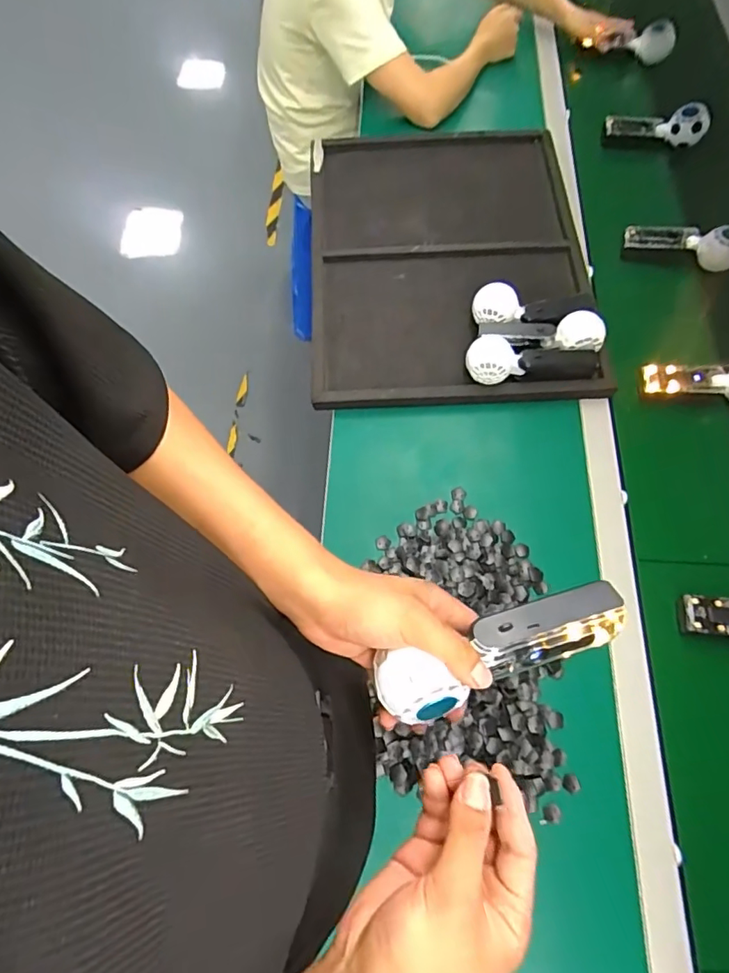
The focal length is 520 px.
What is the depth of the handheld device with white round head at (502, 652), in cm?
35.1
